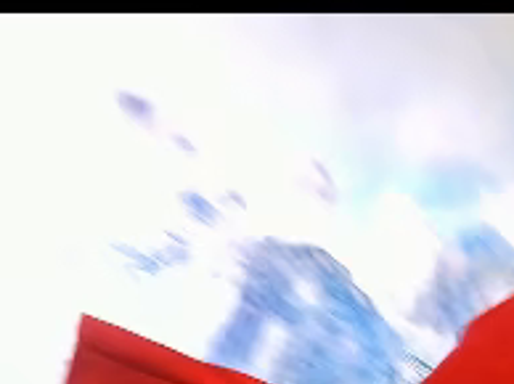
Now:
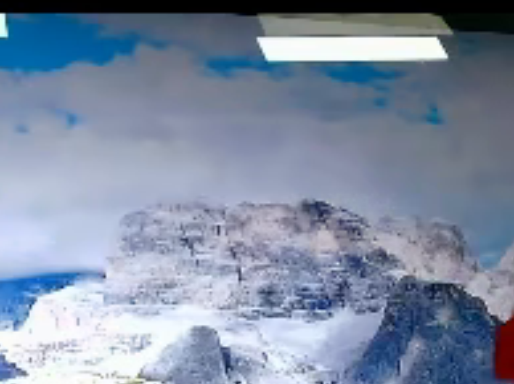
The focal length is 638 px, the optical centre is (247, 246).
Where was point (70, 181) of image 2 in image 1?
out of view
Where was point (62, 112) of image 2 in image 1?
out of view
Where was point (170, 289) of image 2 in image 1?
out of view
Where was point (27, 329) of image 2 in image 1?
out of view
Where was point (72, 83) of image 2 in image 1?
out of view
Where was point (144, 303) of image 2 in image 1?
out of view
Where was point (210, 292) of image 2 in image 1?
out of view
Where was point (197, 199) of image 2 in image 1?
out of view
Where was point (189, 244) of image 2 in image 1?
out of view
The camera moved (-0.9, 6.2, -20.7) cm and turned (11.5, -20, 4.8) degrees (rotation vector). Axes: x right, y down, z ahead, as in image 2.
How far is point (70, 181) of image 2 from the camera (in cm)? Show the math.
Match in image 1: out of view, so can't triangulate
Depth ~ 57.3 cm
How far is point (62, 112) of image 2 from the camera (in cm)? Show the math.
Match in image 1: out of view, so can't triangulate
Depth ~ 60.1 cm
